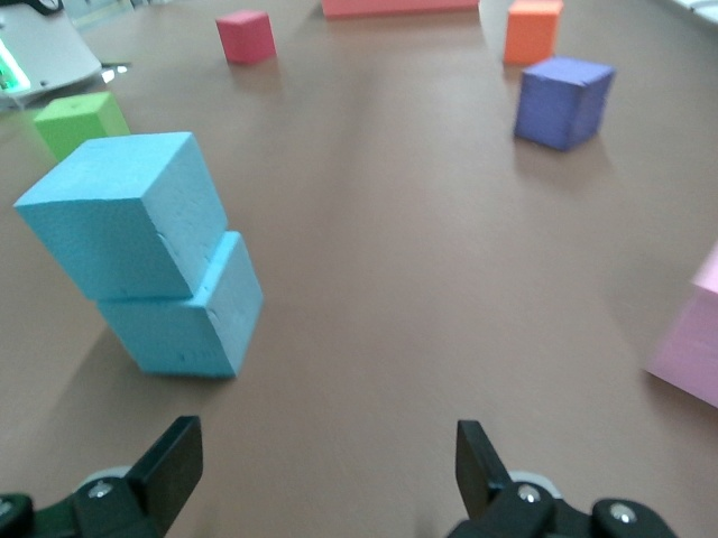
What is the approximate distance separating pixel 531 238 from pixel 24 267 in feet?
1.316

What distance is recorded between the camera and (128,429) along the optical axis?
9.11 inches

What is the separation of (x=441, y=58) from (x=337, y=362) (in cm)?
54.7

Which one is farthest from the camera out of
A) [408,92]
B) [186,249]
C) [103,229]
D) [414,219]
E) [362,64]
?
[362,64]

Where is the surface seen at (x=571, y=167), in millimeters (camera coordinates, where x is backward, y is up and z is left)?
(-387, 93, -188)

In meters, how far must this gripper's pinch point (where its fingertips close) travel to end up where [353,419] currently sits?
0.064

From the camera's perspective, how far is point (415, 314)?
0.275m

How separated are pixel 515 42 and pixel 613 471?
561 millimetres

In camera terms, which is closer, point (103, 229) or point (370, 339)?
point (103, 229)

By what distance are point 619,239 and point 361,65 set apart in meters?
0.477

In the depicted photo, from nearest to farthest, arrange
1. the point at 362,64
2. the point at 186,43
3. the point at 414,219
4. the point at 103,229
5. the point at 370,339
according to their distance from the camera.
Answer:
the point at 103,229 < the point at 370,339 < the point at 414,219 < the point at 362,64 < the point at 186,43

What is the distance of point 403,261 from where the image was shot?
31.3cm

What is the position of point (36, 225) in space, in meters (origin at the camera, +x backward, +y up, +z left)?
(-0.187, 0.020, 0.142)

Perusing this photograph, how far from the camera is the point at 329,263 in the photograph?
0.319 m

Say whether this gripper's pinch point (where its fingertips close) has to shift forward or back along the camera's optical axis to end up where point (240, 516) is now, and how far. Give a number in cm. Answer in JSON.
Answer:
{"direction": "forward", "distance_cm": 3.0}

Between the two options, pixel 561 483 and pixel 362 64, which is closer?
pixel 561 483

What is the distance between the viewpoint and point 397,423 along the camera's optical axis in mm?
221

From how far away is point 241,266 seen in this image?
10.03 inches

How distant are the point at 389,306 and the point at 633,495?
0.514ft

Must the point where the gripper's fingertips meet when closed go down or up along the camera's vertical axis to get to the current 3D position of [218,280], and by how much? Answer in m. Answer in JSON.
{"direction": "up", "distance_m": 0.055}

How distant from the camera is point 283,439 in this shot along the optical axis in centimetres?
22.0

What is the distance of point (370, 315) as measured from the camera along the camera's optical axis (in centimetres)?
27.7

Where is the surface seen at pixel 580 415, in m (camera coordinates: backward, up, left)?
(-0.216, -0.072, -0.110)

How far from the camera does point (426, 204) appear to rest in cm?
36.3

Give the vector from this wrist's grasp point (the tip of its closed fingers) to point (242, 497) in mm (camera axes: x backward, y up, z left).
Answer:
(-36, -45, 44)

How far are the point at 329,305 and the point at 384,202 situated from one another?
0.124 m

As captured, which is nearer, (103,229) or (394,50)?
(103,229)
